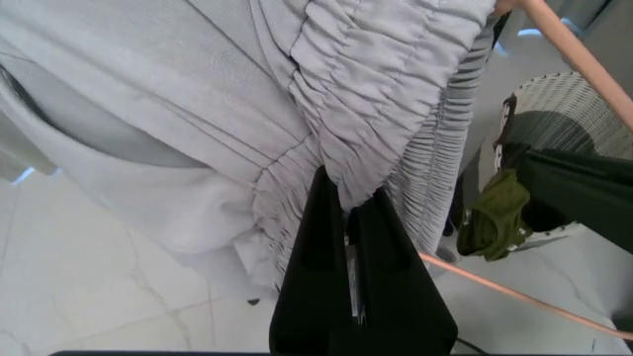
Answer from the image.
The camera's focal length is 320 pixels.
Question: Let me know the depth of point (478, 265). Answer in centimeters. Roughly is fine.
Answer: 108

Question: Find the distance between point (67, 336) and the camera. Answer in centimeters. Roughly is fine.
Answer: 110

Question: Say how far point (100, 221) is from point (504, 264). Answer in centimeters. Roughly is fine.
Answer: 153

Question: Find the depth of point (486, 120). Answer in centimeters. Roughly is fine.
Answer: 132

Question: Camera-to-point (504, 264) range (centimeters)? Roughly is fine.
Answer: 107

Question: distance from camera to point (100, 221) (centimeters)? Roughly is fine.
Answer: 129

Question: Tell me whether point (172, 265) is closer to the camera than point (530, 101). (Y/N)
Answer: N.

